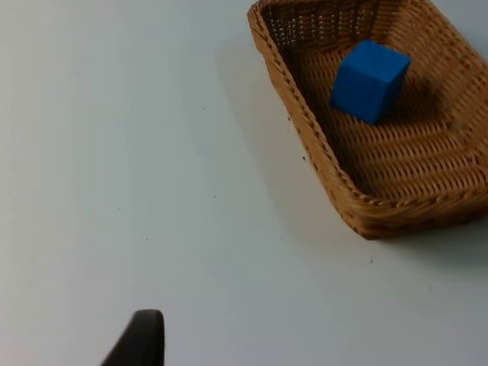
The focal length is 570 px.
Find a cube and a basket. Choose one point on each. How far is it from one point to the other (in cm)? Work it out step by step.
Cube: at (369, 80), depth ≈ 53.6 cm
Basket: at (306, 123), depth ≈ 49.0 cm
Offset across the image ≈ 8.0 cm
Depth offset = 53.6 − 49.0 = 4.6 cm
Distance = √(offset across the image² + depth offset²) = √(8.0² + 4.6²) = 9.2 cm
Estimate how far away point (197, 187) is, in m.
0.522
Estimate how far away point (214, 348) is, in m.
0.419
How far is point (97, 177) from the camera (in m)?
0.528
